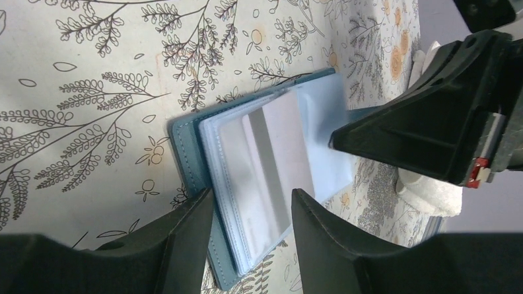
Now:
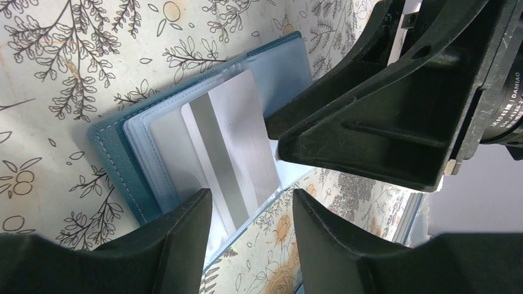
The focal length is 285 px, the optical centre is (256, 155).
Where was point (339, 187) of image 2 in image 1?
[367, 200]
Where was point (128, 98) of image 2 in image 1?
[224, 99]
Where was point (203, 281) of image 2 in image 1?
[261, 265]
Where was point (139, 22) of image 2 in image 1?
[236, 43]
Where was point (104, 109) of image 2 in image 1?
[209, 106]
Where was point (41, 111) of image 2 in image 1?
[173, 102]
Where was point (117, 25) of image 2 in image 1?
[223, 44]
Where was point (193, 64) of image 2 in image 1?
[267, 78]
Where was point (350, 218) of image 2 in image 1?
[377, 232]
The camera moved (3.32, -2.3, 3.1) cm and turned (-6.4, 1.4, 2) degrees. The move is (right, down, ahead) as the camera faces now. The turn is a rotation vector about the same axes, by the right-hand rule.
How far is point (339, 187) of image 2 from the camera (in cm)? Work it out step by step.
In image 1: (367, 200)
Lens distortion: small
Without the rotation = (367, 200) rotated by (6.4, -1.4, -2) degrees = (359, 164)
Shift in y = 164 - 187 = -23 px
Pixels from centre = 164 - 155 = 9 px
Depth = (focal length * move down - pixels from centre * move ahead) / shift = (285 * (-2.3) - 9 * 3.1) / (-23) = (-655.5 - 27.9) / (-23) = -683.4 / (-23) = 29.7 cm
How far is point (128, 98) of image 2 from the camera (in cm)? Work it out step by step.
In image 1: (224, 99)
Lens distortion: small
Without the rotation = (224, 99) rotated by (6.4, -1.4, -2) degrees = (213, 66)
Shift in x = 213 - 128 = 85 px
Pixels from centre = 213 - 256 = -43 px
Depth = (focal length * move right - pixels from centre * move ahead) / shift = (285 * 3.32 - (-43) * 3.1) / 85 = (946.2 - (-133.3)) / 85 = 1079.5 / 85 = 12.7 cm
